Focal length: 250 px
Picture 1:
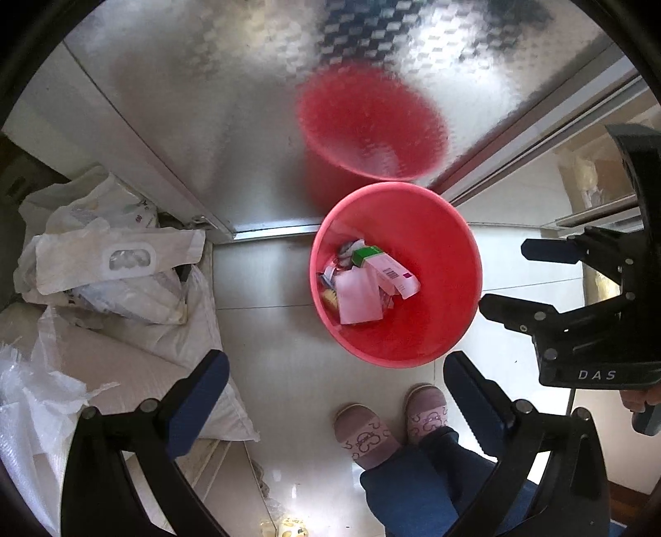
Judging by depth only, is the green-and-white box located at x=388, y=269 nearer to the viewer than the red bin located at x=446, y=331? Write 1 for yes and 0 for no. 0
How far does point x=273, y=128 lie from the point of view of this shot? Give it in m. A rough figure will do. From the lens, point x=273, y=128 is about 0.16m away.
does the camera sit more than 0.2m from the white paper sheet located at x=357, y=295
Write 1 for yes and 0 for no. 1
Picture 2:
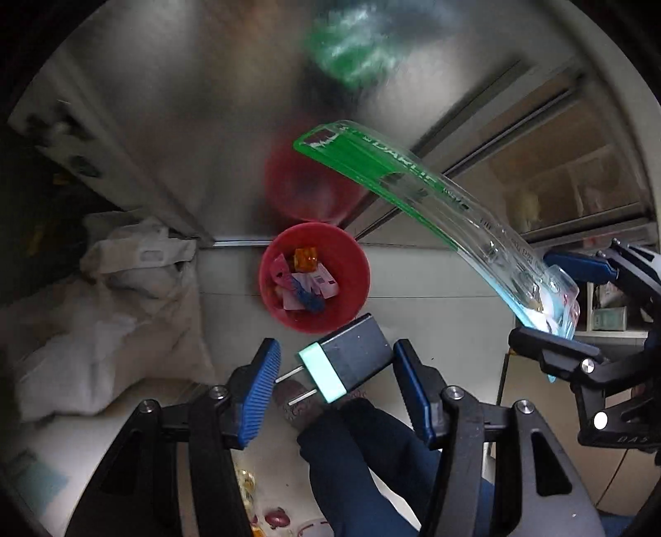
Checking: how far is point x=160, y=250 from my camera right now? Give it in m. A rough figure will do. From where the picture was taken, point x=160, y=250 is about 0.38m away.
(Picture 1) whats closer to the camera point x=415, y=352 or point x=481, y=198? Of point x=415, y=352 and point x=481, y=198, the shallower in depth is point x=415, y=352.
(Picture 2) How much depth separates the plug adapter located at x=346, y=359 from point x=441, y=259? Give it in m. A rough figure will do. Seen from the camera, point x=441, y=259 lies further off than the plug adapter located at x=346, y=359 by about 0.73m.
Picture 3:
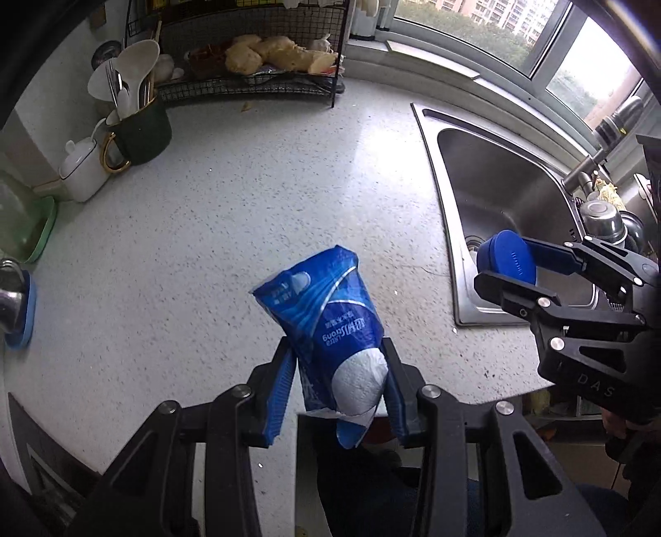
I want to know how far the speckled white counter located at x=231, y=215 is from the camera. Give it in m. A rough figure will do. The distance from the camera to the speckled white counter located at x=231, y=215 is 0.23m.
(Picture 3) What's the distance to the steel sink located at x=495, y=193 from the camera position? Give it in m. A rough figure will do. Along the camera's viewing axis, the steel sink located at x=495, y=193 is 0.49m out.
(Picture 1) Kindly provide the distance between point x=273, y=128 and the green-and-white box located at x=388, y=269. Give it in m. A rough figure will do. The distance separating point x=273, y=128 and the green-and-white box located at x=388, y=269 is roughly 0.29m.
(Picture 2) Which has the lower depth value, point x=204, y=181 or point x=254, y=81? Of point x=204, y=181 and point x=254, y=81, the lower depth value goes to point x=254, y=81.
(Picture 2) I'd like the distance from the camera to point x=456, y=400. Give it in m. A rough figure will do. Measured from the camera, point x=456, y=400 is 0.07m away.
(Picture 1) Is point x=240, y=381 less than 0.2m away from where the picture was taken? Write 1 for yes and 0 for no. 0
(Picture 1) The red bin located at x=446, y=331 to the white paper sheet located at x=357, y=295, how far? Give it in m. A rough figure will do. The segment joining the red bin located at x=446, y=331 and the white paper sheet located at x=357, y=295 has a length of 0.16m.
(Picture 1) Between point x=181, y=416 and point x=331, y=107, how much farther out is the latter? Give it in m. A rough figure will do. The front-to-back separation from point x=181, y=416 back to point x=331, y=107 is 0.08m.
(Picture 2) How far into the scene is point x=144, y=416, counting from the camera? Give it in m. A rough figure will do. The estimated depth of point x=144, y=416 from the camera is 0.06m.
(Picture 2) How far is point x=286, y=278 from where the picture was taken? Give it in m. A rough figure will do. Point x=286, y=278 sits 0.59m from the camera.
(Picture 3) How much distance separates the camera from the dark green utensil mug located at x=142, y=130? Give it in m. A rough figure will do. Looking through the camera, the dark green utensil mug located at x=142, y=130 is about 0.21m away.
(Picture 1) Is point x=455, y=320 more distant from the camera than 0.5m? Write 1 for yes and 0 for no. 0
